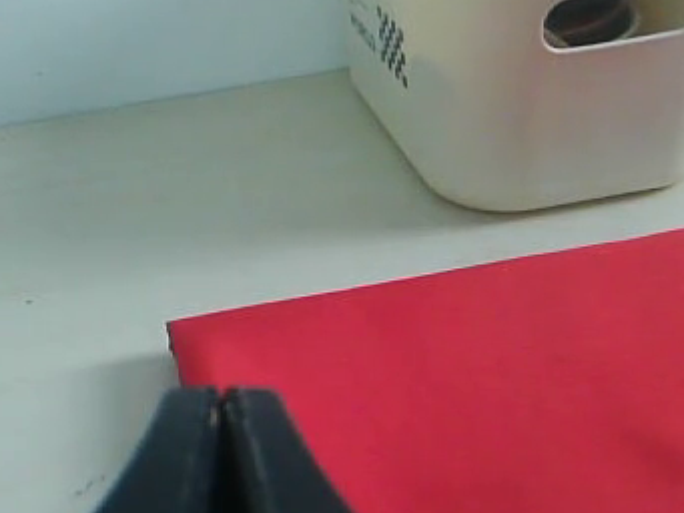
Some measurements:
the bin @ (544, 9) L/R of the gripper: Right.
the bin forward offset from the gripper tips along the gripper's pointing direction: 353 mm.
